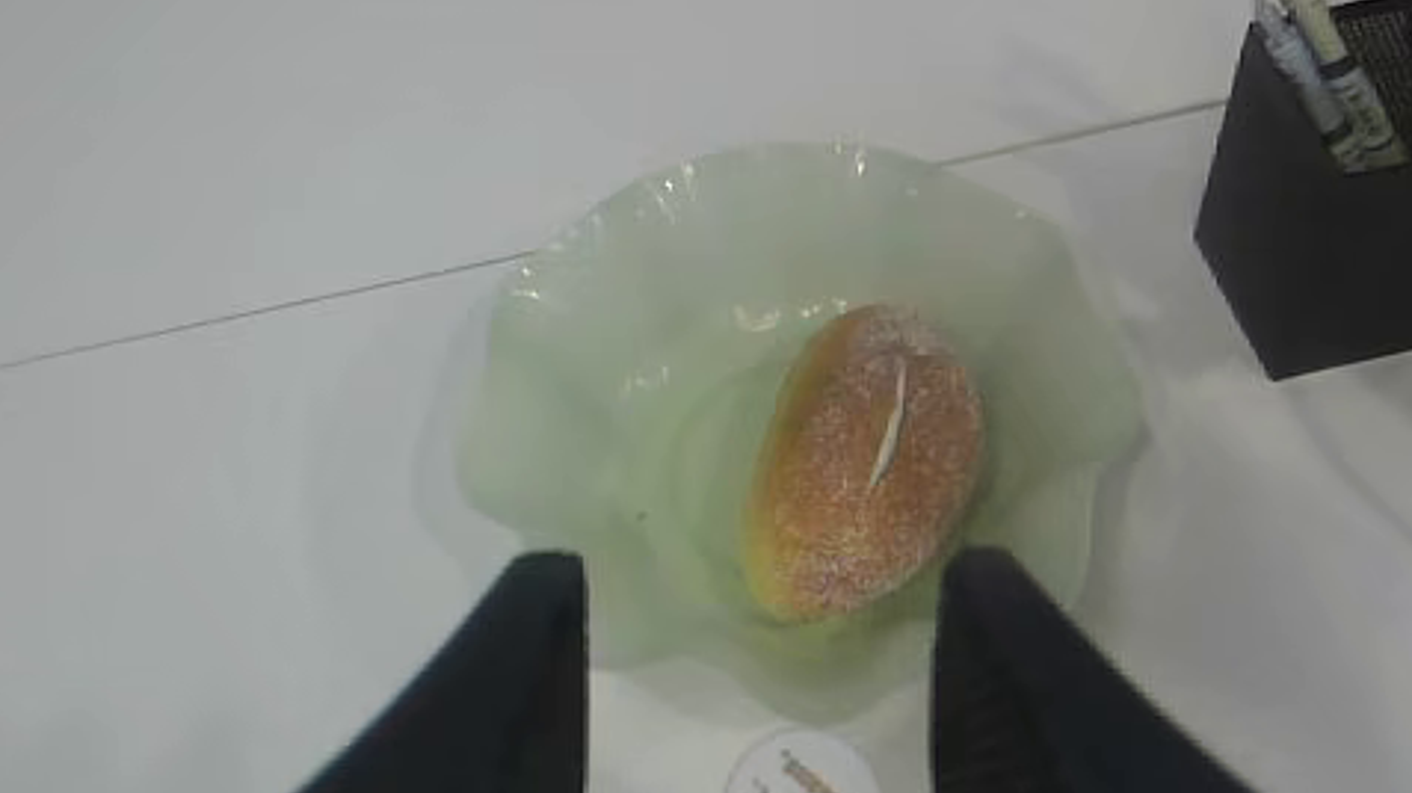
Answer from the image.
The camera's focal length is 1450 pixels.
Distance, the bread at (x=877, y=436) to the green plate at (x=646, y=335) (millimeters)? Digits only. 119
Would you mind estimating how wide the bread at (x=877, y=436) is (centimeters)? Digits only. 7
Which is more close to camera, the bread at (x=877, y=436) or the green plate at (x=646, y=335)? bread
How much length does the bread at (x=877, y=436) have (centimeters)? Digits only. 10
